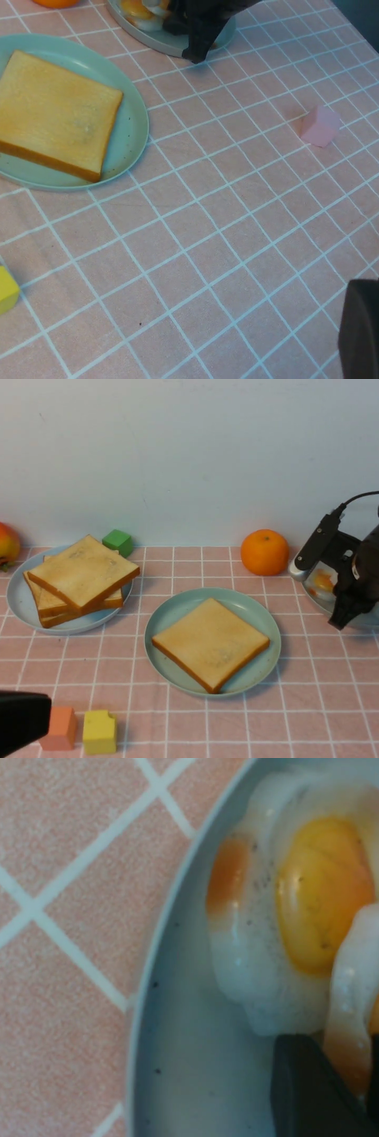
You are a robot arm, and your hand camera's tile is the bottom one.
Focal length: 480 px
The estimated depth of the surface at (x=147, y=890) from the camera is 11.1 cm.
The surface at (x=179, y=1012) sits 11.0 cm from the camera.
Relative to the camera, the surface at (x=93, y=1046) sits at a depth of 10.6 cm.
The camera depth at the surface at (x=50, y=809) is 9.7 cm.
In camera coordinates, the surface at (x=76, y=889) has a depth of 10.1 cm.
